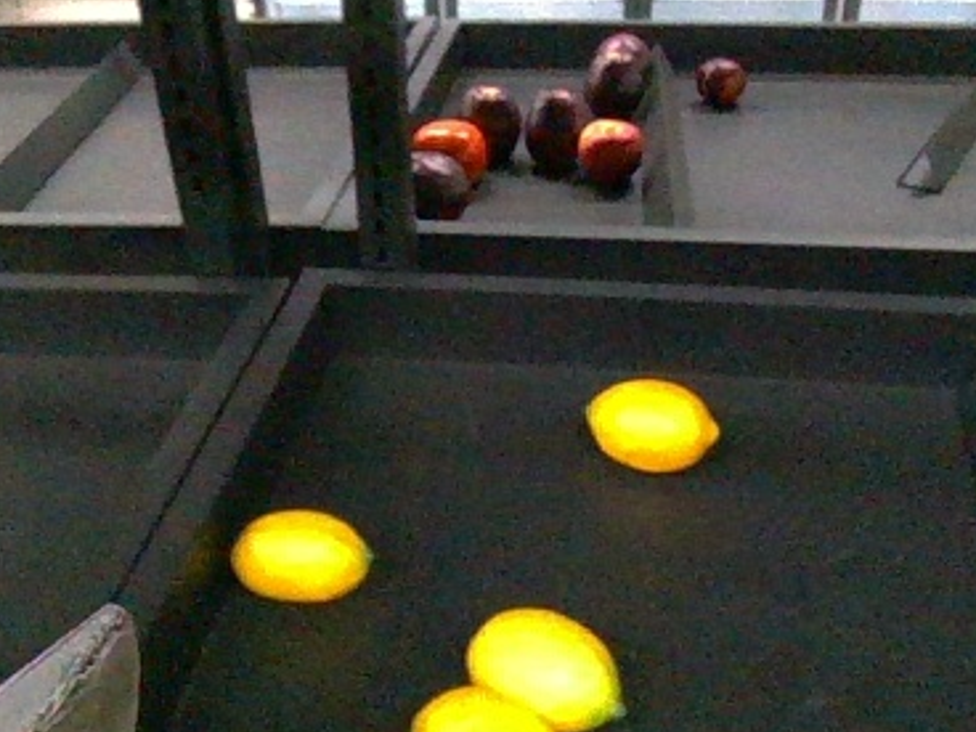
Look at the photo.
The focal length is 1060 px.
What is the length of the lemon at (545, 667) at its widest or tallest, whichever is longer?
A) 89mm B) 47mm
A
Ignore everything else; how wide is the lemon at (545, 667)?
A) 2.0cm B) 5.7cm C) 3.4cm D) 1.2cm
B
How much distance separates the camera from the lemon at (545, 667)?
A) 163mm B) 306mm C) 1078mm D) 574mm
D
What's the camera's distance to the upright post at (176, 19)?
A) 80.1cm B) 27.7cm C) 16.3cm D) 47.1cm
A
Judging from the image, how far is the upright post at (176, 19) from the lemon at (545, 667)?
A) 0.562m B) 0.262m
A
